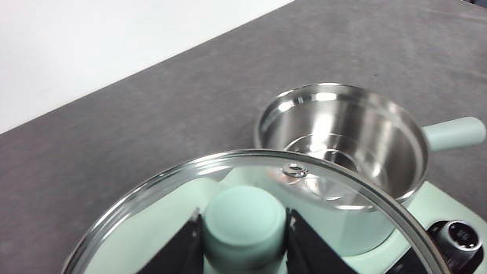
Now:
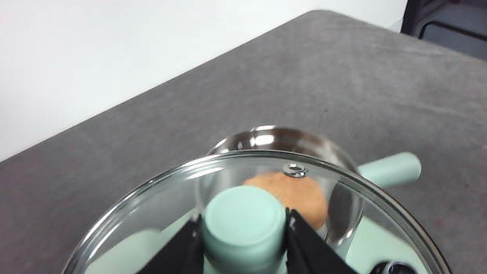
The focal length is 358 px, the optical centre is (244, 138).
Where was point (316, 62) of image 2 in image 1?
[366, 25]
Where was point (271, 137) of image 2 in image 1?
[333, 94]
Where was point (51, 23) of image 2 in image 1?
out of view
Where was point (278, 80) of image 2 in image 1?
[325, 42]
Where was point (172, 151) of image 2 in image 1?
[219, 107]
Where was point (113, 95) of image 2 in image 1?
[160, 50]
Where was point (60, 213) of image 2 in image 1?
[114, 160]
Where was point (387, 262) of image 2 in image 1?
[447, 221]
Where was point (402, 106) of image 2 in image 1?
[456, 73]
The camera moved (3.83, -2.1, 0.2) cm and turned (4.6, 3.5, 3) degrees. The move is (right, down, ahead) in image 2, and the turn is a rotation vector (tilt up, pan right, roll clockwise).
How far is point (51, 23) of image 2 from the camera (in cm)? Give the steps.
In image 1: out of view, so can't triangulate
Estimated depth: about 52.0 cm
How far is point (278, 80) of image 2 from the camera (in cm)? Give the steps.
In image 1: (325, 42)
Lens distortion: small
Without the rotation = (325, 42) rotated by (-4.6, -3.5, -3) degrees = (297, 70)
Disparity in x = 297 - 278 = 19 px
Pixels from centre = 297 - 244 = 53 px
Depth = (focal length * move right - pixels from centre * move ahead) / disparity = (358 * 3.83 - 53 * 0.2) / 19 = (1371.14 - 10.6) / 19 = 1360.54 / 19 = 71.6 cm
